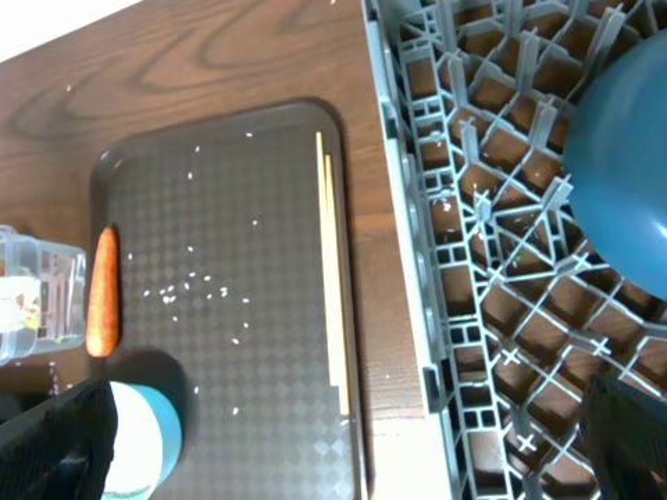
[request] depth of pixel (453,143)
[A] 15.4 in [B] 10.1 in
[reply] [A] 15.4 in
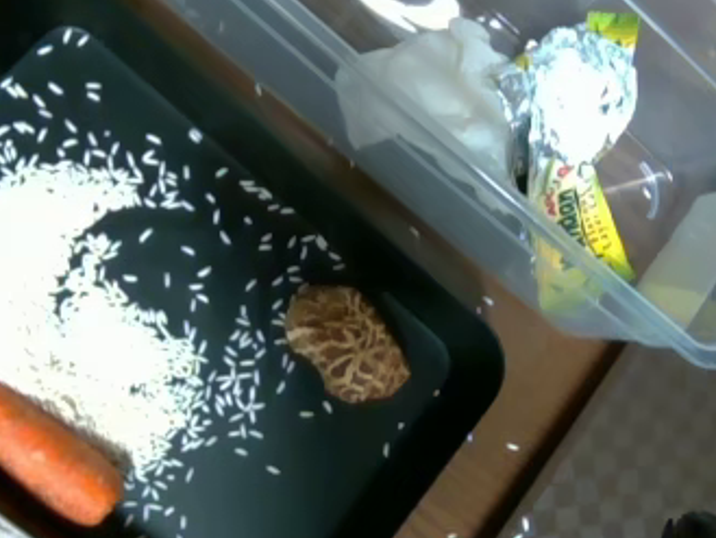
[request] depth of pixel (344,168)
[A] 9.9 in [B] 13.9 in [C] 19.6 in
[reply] [B] 13.9 in
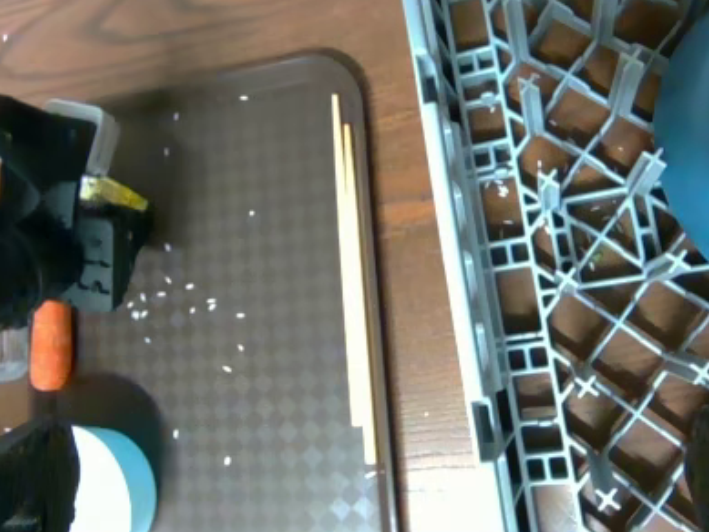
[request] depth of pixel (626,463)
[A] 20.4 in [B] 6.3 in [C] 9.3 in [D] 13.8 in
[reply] [D] 13.8 in
